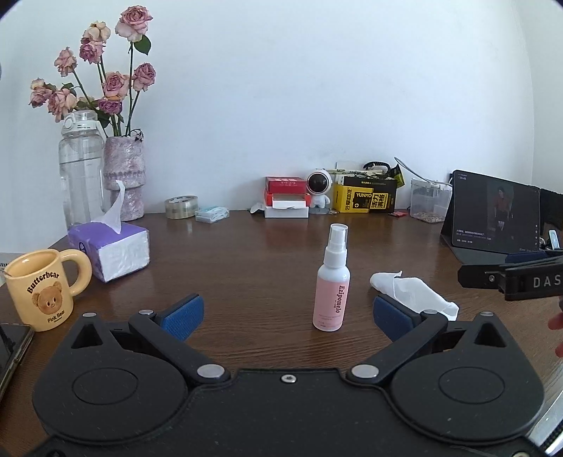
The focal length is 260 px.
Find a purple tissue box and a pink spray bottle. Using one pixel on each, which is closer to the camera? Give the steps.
Purple tissue box: at (113, 246), depth ≈ 31.9 cm
Pink spray bottle: at (333, 287), depth ≈ 25.1 cm
Compare the depths: 25.1 < 31.9
Answer: pink spray bottle
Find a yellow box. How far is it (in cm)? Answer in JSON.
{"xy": [366, 199], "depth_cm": 78.0}
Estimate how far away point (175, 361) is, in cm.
6.3
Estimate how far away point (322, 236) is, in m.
0.574
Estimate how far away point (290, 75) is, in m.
0.690
